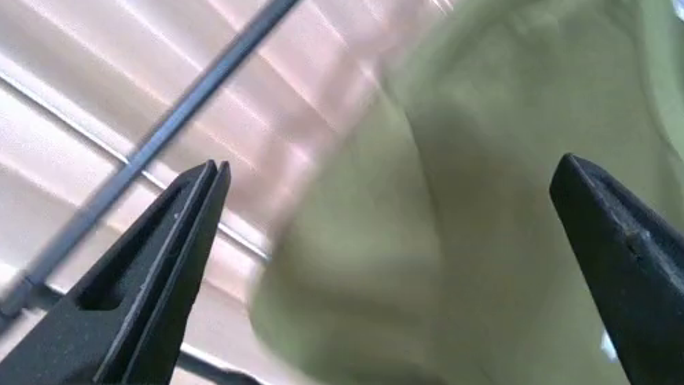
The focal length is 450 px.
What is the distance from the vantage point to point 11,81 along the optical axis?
1.867 feet

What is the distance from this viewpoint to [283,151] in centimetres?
77.4

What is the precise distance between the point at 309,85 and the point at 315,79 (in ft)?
0.05

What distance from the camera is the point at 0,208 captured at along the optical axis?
0.63 m

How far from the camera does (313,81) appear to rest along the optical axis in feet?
2.50

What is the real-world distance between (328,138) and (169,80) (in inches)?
11.31

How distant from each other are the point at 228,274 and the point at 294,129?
0.30 m

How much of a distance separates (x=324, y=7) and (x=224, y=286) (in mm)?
536

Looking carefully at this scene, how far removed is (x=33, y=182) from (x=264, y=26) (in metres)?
0.46

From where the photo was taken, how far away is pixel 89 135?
2.053ft

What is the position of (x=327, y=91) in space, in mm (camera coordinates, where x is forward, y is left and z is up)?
(779, 26, 177)

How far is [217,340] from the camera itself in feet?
2.83

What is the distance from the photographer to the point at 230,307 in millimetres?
884

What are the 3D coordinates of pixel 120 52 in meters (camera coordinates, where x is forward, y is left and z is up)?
(0.625, 0.308, 0.194)

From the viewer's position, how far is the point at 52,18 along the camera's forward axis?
1.890 ft

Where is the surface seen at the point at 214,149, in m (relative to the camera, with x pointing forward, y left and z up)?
(0.739, 0.209, 0.072)

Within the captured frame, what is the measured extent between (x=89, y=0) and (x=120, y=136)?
0.18 m

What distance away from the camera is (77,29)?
1.943ft
